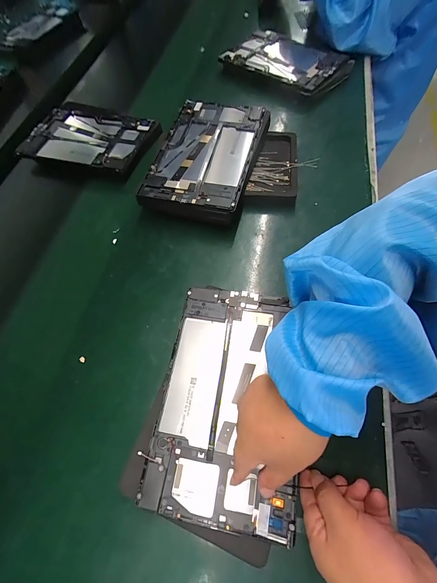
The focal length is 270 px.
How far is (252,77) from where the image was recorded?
23.28 inches

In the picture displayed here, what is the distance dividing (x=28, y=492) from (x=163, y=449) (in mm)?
152

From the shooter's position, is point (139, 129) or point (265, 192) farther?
point (139, 129)

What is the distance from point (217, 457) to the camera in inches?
10.76

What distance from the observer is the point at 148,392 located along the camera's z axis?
318mm

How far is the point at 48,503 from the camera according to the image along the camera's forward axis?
276 mm

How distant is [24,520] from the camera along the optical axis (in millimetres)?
273

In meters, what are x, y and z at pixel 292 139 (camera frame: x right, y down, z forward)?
(0.132, -0.269, 0.477)

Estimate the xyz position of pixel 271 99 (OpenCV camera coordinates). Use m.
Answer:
(0.121, -0.438, 0.615)

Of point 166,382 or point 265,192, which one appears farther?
point 265,192

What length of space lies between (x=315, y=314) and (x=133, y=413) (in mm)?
235

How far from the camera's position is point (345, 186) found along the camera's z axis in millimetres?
433

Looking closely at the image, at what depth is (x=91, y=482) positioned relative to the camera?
281mm

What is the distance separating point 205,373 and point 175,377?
0.112 feet

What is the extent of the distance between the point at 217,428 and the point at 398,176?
1699 millimetres

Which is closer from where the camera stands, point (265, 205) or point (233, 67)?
point (265, 205)

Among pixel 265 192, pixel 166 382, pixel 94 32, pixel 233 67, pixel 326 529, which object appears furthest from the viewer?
pixel 94 32

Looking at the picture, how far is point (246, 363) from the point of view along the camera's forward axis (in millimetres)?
314

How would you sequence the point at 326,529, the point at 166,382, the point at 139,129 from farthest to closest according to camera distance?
1. the point at 139,129
2. the point at 166,382
3. the point at 326,529

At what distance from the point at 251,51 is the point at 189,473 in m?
0.84

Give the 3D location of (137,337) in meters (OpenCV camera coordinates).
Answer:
(-0.105, 0.059, 0.350)

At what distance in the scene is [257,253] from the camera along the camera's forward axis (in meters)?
0.40

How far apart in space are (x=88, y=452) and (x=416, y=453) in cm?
34.0
